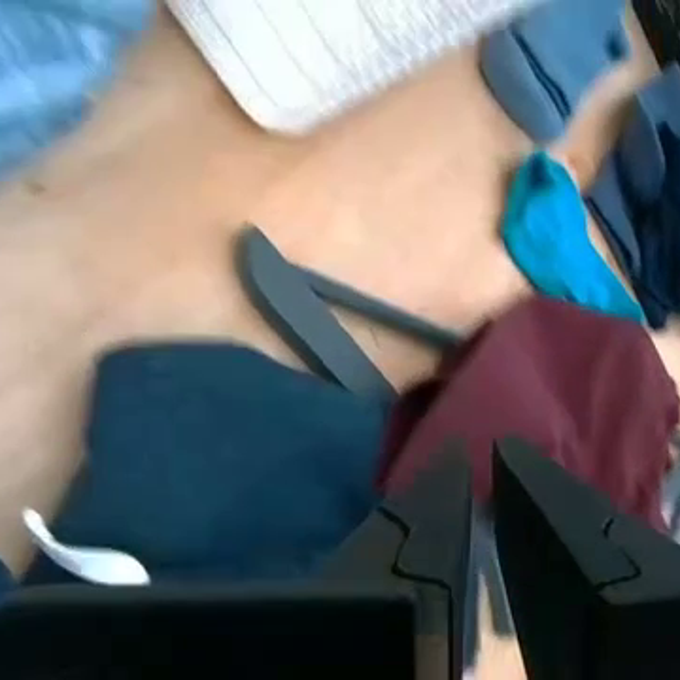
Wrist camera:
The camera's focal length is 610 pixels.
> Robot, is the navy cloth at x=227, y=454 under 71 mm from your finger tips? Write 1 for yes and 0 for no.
0
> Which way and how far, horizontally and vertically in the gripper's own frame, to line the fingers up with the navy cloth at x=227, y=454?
left by 80 mm; down by 57 mm
